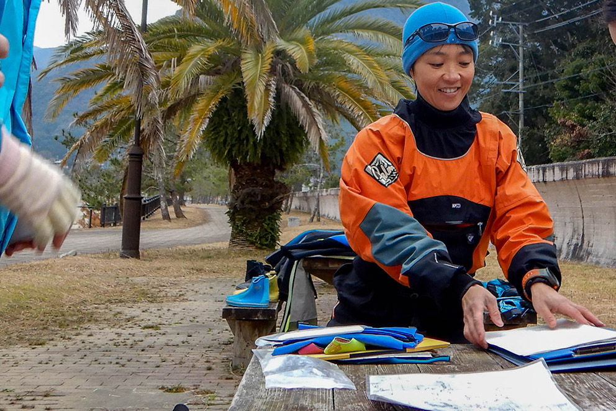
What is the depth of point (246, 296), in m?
4.969
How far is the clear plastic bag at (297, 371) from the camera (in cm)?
162.2
